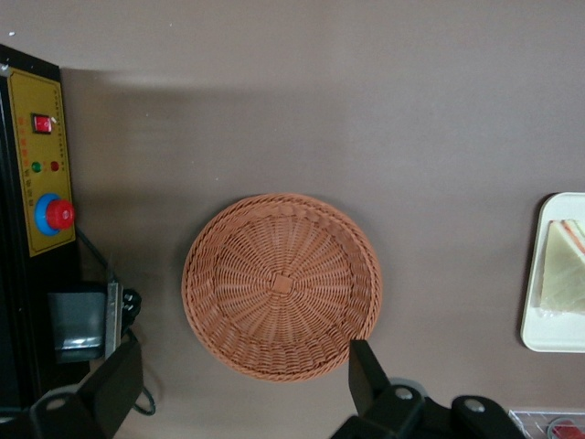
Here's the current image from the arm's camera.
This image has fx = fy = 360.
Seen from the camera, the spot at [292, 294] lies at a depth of 56.1 centimetres.
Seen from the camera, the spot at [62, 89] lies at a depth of 51.5 centimetres.
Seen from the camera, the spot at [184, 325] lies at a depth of 58.7 centimetres.
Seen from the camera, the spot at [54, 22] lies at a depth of 50.0 centimetres.
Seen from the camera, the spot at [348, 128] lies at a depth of 52.5 centimetres.
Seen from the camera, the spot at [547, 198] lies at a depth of 54.4 centimetres.
